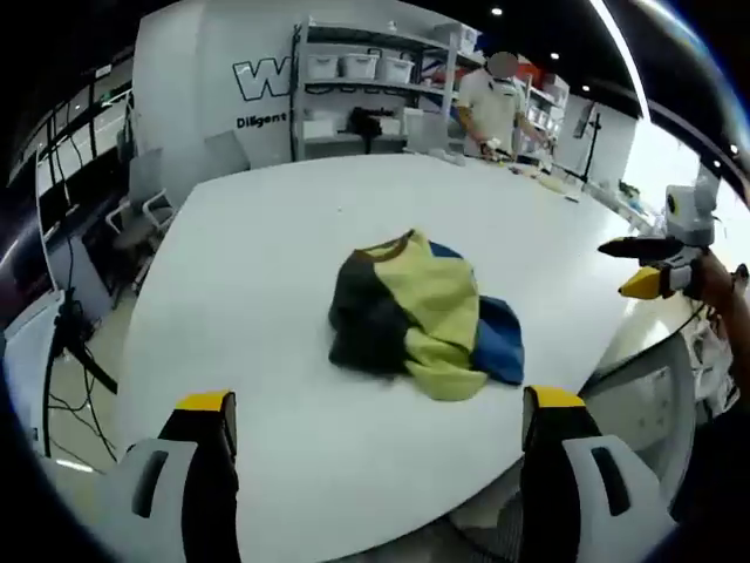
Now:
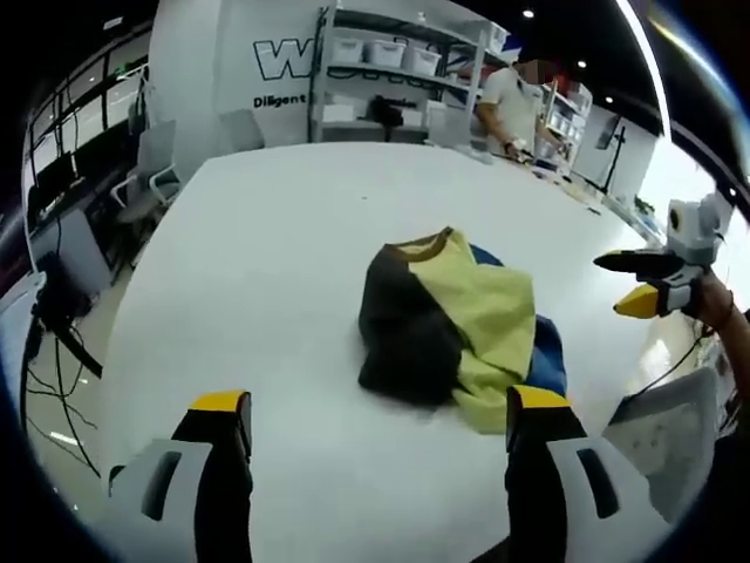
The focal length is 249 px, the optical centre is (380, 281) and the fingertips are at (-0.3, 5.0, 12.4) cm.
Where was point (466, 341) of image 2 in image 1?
[414, 321]
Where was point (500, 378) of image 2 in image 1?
[448, 350]
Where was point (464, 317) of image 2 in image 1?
[412, 301]
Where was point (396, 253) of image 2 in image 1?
[364, 257]
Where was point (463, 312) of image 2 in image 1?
[411, 297]
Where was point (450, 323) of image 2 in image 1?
[398, 307]
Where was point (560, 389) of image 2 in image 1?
[515, 362]
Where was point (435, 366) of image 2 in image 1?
[388, 343]
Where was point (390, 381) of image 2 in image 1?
[351, 357]
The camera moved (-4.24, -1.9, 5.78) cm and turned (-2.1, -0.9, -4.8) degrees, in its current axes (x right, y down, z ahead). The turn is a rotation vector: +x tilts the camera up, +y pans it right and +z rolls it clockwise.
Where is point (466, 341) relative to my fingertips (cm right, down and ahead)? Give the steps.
Match in image 1: (414, 321)
Lens distortion: too large to triangulate
Depth by eye ≈ 21.8 cm
Right of the camera ≈ 8.0 cm
Down from the camera ≈ 5.6 cm
From the fingertips = (right, down, depth) - fingertips = (8.0, 5.6, 21.8) - (-0.3, 5.0, 12.4) = (8.3, 0.6, 9.4) cm
Would the fingertips close on that exact spot? no
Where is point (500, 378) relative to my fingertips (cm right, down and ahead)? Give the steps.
Match in image 1: (448, 350)
Lens distortion: too large to triangulate
Depth by eye ≈ 20.4 cm
Right of the camera ≈ 11.4 cm
Down from the camera ≈ 9.2 cm
From the fingertips = (right, down, depth) - fingertips = (11.4, 9.2, 20.4) - (-0.3, 5.0, 12.4) = (11.7, 4.2, 8.0) cm
Would the fingertips close on that exact spot? no
